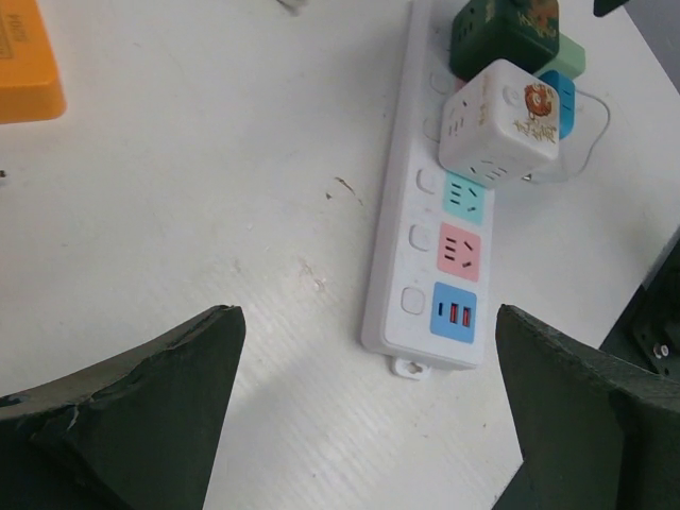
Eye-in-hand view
Under 12 inches from the camera, point column 26, row 347?
Answer: Yes.
Under 4 inches from the camera, point column 35, row 60?
Answer: No.
Under 5.4 inches from the camera, point column 38, row 201?
Answer: No.
Under 5 inches from the camera, point column 145, row 361?
Answer: Yes.
